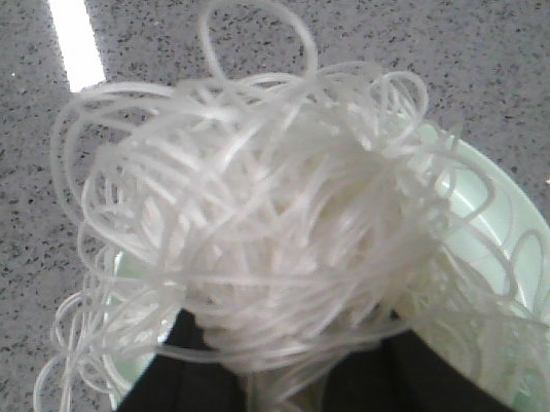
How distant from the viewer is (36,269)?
23.3cm

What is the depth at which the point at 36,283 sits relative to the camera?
231 millimetres

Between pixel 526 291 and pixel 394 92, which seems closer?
pixel 526 291

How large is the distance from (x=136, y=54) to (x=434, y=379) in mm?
244

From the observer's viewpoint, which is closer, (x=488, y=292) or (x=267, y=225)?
(x=267, y=225)

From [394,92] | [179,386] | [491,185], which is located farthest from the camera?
[394,92]

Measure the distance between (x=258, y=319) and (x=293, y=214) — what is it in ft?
0.065

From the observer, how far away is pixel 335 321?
9.1cm

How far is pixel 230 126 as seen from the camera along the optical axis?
10.5 centimetres

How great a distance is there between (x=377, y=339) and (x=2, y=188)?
0.222 meters

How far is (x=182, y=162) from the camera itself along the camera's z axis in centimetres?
10.0

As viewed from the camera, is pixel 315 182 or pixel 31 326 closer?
pixel 315 182

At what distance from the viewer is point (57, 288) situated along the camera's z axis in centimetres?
23.0

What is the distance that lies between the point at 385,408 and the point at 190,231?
46 millimetres

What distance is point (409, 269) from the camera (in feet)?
0.311

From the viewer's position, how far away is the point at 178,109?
11.1cm

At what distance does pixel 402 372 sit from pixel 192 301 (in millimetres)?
38

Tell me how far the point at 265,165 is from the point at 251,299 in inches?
1.01

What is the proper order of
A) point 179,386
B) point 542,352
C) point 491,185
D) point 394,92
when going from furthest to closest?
point 394,92
point 491,185
point 542,352
point 179,386

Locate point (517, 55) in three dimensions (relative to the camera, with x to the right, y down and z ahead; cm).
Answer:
(12.4, -7.7, 26.0)

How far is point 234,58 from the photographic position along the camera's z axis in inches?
10.56

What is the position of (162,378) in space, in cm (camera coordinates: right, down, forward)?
(-1.8, 2.7, 8.1)

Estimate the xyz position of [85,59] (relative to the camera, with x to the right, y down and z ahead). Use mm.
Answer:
(-102, -79, 272)
